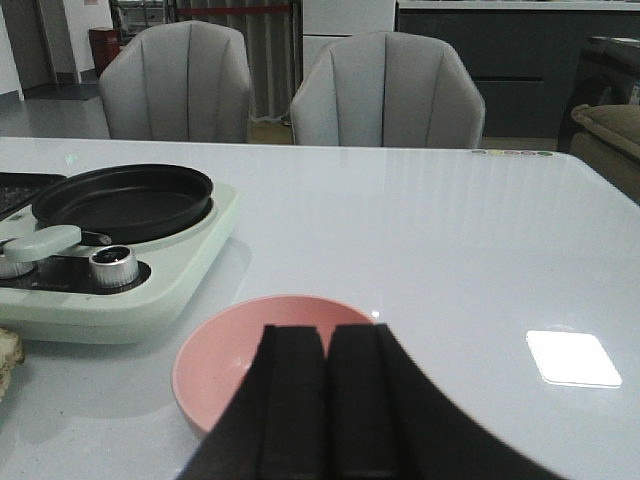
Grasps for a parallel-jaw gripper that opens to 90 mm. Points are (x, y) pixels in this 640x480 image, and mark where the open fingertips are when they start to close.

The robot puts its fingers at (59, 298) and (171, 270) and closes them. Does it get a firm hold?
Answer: No

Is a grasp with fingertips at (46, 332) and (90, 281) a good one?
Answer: No

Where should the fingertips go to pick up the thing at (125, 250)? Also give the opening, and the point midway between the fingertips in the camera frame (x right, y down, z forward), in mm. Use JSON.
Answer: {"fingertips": [[75, 281], [152, 265]], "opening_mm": 55, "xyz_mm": [-155, 34, 379]}

